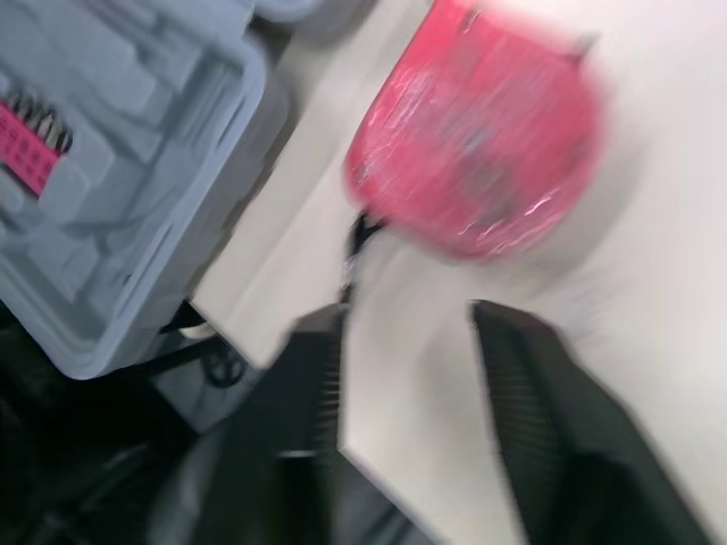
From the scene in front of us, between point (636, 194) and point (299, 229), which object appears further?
point (299, 229)

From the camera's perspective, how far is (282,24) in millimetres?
132

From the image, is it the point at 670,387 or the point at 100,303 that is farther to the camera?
the point at 100,303

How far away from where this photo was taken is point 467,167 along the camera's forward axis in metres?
0.11

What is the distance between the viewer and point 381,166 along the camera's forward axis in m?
0.12

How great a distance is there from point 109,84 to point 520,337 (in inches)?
5.87

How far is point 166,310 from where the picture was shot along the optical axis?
0.476ft

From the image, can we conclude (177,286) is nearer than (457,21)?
No

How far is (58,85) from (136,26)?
41 mm

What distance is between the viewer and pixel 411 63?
11.4cm

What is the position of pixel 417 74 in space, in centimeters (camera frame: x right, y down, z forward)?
(1.3, -5.0, 11.4)

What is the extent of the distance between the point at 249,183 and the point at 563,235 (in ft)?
0.30

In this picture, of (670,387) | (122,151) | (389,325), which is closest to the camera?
(670,387)

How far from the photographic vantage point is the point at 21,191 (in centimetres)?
16.0

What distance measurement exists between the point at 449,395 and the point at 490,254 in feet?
0.12

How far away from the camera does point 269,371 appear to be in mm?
70

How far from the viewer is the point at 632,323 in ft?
0.34

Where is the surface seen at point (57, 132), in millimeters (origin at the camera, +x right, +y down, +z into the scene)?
(-109, -49, 158)

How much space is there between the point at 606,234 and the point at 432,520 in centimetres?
8.3

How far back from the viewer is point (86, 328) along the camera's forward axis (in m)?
0.15

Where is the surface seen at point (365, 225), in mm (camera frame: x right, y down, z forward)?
(-1, -13, 128)

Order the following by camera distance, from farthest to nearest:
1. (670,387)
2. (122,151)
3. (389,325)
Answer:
1. (122,151)
2. (389,325)
3. (670,387)

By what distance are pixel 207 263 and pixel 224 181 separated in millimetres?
31
